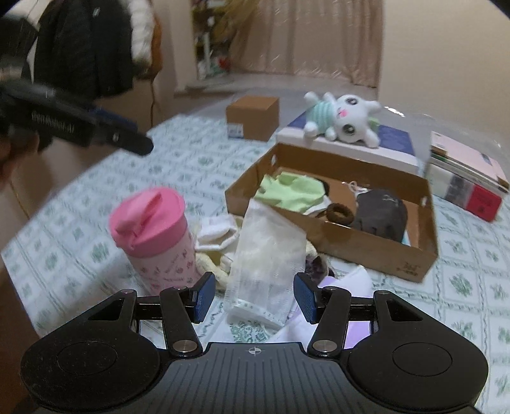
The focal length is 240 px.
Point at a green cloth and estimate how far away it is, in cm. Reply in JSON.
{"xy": [291, 191], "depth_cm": 41.1}
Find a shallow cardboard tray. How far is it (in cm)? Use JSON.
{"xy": [375, 252], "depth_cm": 29.5}
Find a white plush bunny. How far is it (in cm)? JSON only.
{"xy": [344, 118], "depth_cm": 48.0}
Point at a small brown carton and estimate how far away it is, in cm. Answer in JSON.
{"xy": [252, 117], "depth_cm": 62.5}
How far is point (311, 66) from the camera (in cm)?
173.8
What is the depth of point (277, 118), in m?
0.727
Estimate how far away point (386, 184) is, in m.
0.436
